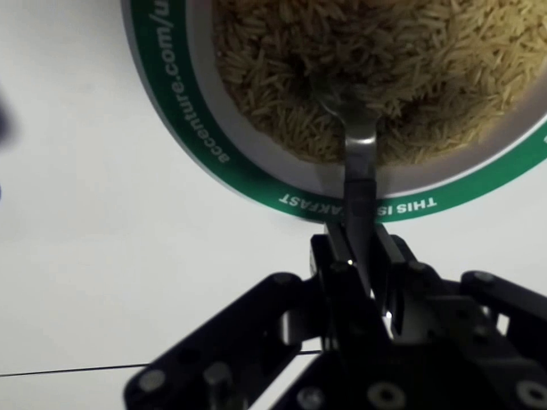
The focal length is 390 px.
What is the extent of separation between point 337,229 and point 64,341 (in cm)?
31.1

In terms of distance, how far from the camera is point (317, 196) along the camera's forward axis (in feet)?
0.544

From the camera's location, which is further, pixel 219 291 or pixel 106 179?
pixel 219 291

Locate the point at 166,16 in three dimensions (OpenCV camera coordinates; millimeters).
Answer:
(-31, -55, 114)

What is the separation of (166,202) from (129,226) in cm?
3.5

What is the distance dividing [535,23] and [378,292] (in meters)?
0.104

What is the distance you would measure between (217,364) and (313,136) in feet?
0.330

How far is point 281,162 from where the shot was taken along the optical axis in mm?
159

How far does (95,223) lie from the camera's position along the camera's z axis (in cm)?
24.8

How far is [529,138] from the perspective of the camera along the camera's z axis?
0.481 feet

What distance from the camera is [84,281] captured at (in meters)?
0.291

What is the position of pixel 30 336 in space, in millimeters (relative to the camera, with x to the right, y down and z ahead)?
(-214, 116, 348)

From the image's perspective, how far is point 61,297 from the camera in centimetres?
30.5

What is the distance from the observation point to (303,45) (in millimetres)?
133

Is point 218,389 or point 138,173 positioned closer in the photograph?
point 218,389

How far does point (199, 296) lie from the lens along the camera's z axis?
12.05 inches

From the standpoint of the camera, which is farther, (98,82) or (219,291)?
(219,291)
